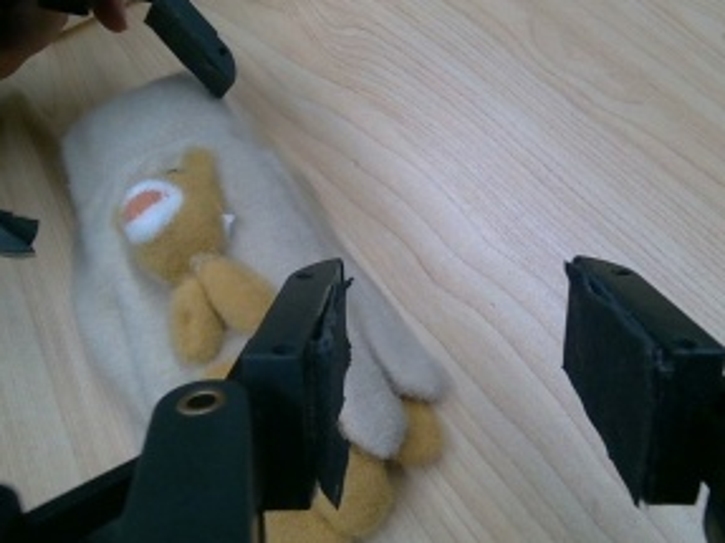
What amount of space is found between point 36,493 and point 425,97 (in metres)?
0.225

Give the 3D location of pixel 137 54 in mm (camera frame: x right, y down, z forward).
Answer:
(-124, -121, 314)

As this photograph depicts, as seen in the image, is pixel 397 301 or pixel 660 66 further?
pixel 660 66

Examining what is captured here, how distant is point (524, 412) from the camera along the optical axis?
0.604ft

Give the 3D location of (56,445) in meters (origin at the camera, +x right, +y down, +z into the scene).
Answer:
(-0.111, 0.064, 0.212)

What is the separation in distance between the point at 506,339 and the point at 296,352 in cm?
13.9

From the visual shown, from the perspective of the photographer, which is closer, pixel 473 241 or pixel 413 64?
pixel 473 241

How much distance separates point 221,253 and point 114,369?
5.9cm

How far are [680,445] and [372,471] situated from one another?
4.51 inches

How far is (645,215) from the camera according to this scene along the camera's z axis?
211mm

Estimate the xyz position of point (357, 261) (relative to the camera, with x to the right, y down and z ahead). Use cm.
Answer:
(-0.2, -0.4, 22.5)

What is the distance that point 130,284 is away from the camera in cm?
19.6

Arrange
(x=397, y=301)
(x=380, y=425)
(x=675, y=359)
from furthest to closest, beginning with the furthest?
(x=397, y=301)
(x=380, y=425)
(x=675, y=359)

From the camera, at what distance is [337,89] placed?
0.274 m

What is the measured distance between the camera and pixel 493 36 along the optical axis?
273mm

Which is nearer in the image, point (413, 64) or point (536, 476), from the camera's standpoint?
point (536, 476)

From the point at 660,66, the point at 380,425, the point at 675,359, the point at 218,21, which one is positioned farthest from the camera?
the point at 218,21

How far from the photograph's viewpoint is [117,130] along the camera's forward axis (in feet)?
0.746

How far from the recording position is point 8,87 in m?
0.318

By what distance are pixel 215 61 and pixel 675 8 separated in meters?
0.224

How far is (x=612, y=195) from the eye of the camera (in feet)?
0.713

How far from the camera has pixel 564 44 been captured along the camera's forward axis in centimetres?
26.1

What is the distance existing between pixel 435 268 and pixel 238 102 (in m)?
0.140
